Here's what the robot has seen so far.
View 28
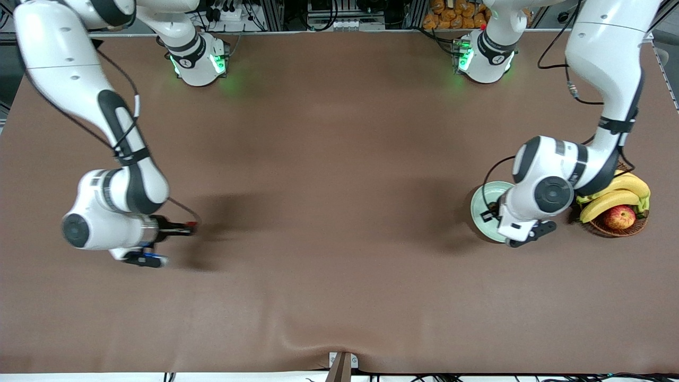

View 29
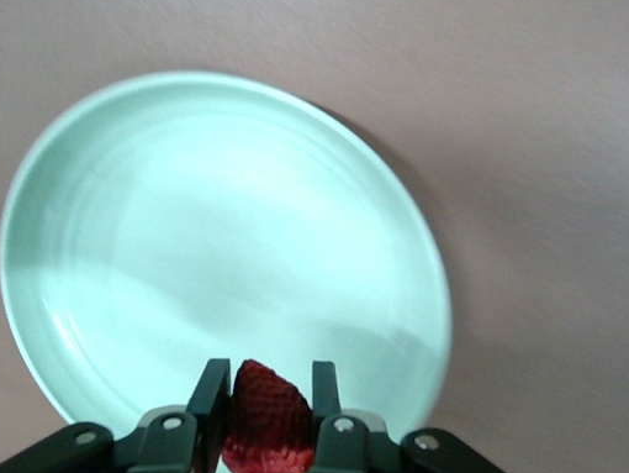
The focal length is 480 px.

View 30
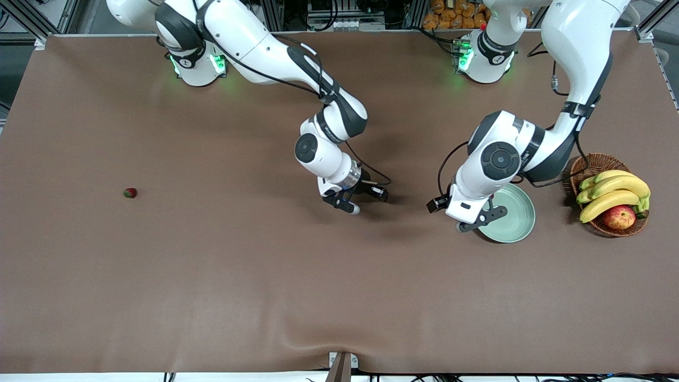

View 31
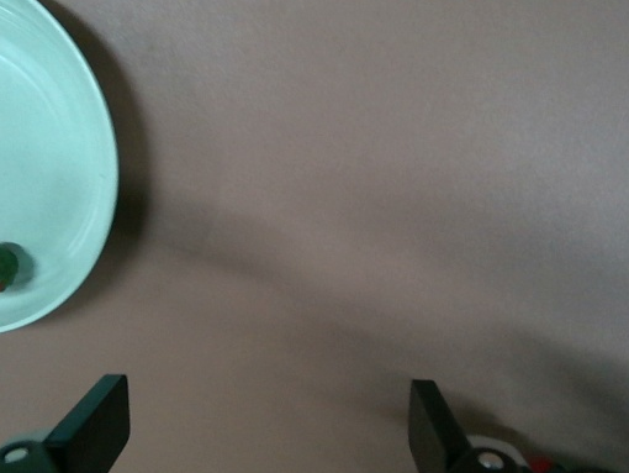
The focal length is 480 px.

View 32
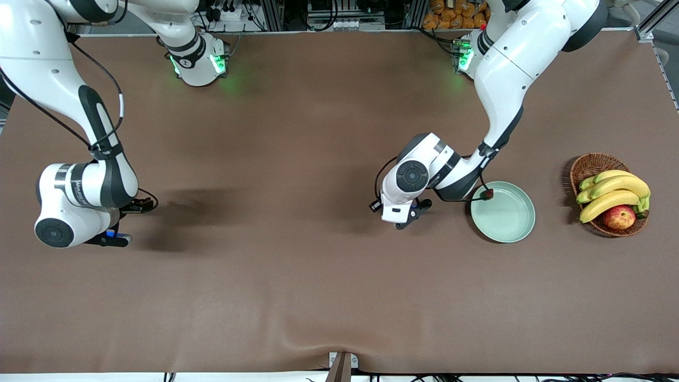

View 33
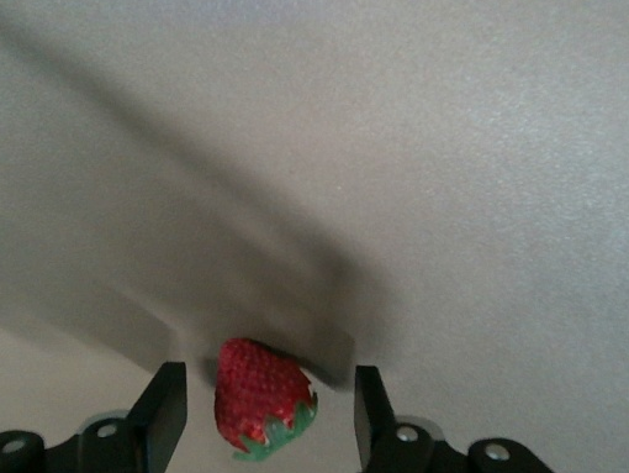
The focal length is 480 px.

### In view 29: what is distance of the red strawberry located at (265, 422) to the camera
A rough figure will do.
I'd estimate 15 cm.

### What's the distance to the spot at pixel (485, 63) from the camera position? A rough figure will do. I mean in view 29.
It's about 18 cm away.

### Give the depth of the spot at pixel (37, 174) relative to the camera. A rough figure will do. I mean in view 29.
Close to 20 cm.

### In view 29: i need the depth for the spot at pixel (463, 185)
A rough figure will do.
About 19 cm from the camera.

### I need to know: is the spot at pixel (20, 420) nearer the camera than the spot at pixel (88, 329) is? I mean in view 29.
no

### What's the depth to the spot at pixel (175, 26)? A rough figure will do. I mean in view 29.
Estimated at 19 cm.

